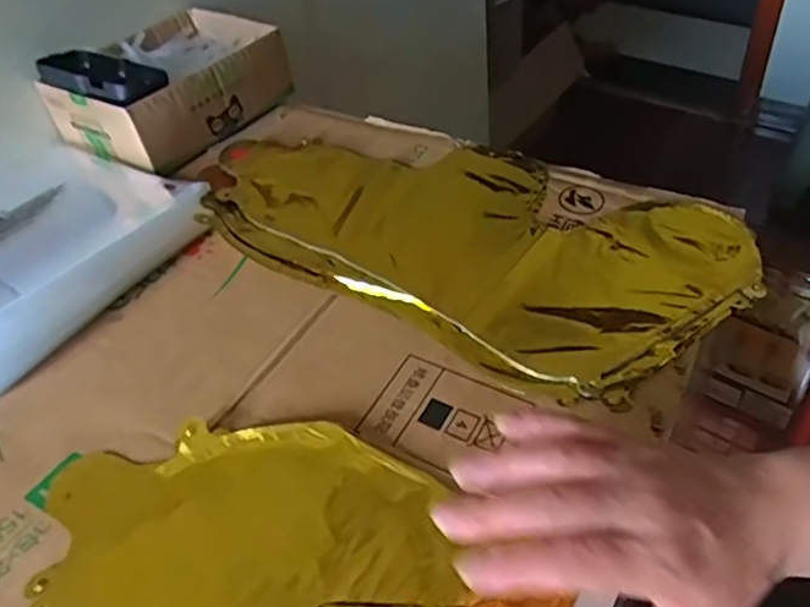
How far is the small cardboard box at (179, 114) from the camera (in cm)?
65.4
